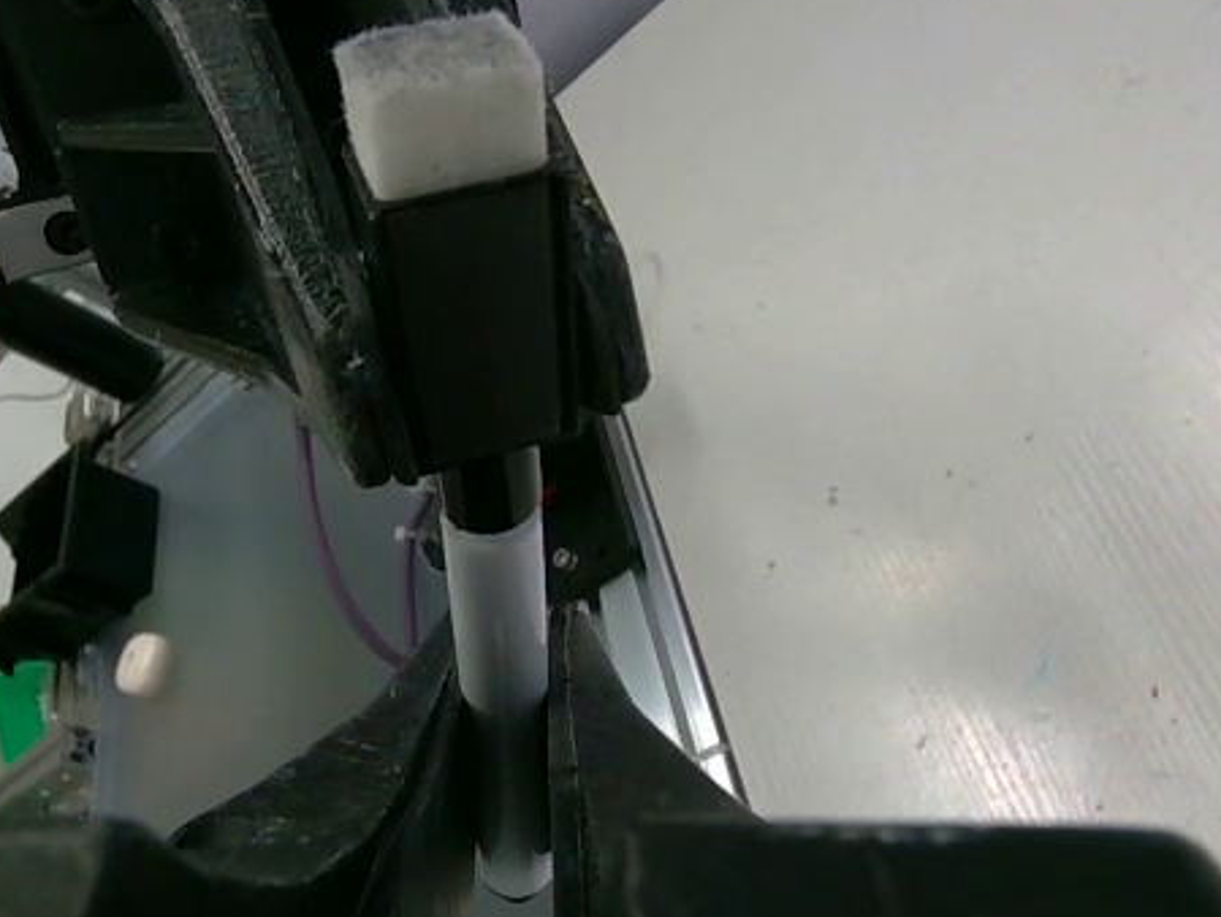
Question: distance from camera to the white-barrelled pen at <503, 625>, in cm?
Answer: Looks like 10.4 centimeters.

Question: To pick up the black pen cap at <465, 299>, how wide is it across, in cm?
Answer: Somewhere near 1.3 centimeters.

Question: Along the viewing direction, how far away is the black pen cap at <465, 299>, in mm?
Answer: Depth: 74 millimeters.

